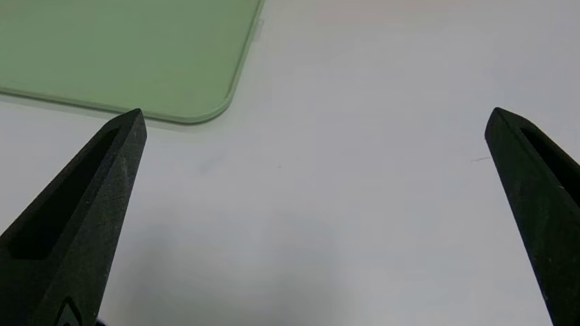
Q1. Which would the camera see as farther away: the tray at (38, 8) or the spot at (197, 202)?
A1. tray at (38, 8)

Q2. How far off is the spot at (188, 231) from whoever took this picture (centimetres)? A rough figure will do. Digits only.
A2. 30

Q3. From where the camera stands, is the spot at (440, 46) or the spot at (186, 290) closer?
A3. spot at (186, 290)

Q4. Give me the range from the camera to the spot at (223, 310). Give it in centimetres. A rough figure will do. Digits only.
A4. 27

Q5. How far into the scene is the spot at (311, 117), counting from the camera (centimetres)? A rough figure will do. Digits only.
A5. 36

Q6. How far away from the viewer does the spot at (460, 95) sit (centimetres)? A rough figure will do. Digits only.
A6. 38

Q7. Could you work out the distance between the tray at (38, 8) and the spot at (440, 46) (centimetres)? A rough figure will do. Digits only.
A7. 38

